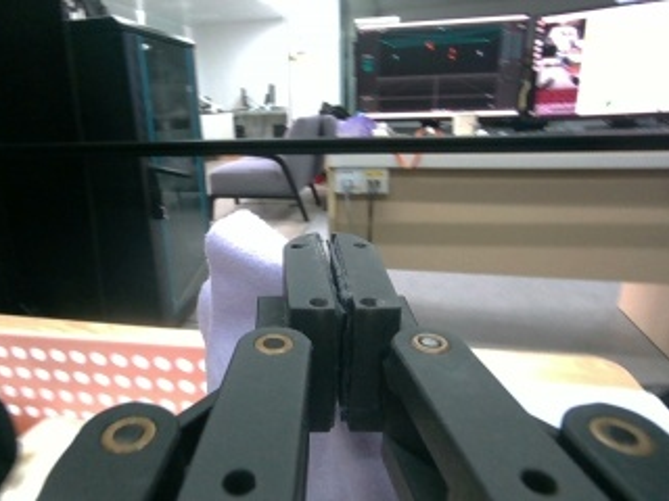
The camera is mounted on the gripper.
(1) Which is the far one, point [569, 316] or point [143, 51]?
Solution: Point [569, 316] is deeper.
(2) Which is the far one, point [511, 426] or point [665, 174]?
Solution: Point [665, 174] is deeper.
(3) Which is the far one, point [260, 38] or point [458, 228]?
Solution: Point [260, 38] is deeper.
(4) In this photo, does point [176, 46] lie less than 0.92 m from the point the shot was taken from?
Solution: no
